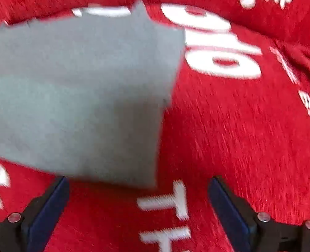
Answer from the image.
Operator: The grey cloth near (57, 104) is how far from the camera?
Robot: around 7.2 inches
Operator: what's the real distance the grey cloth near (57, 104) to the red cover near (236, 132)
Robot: around 7.6 inches
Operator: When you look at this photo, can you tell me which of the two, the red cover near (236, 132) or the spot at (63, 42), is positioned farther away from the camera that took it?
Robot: the spot at (63, 42)
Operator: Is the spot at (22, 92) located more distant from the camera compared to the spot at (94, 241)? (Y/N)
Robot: Y
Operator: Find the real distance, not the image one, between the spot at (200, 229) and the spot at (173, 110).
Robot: around 4.7 inches
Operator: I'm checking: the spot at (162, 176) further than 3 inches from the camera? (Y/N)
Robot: Y
